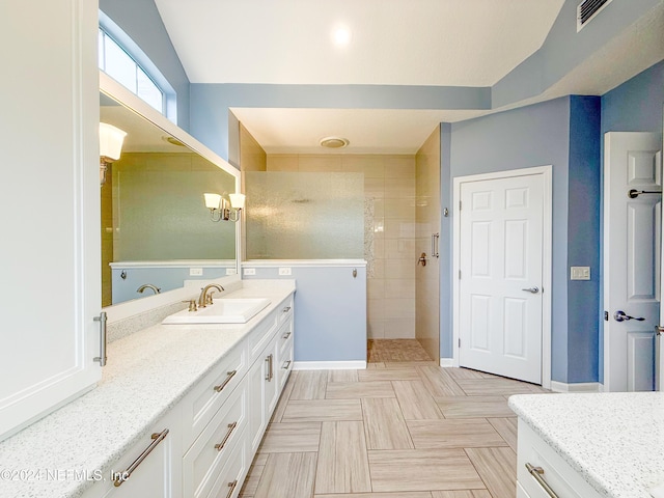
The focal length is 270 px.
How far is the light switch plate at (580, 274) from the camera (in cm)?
237.1
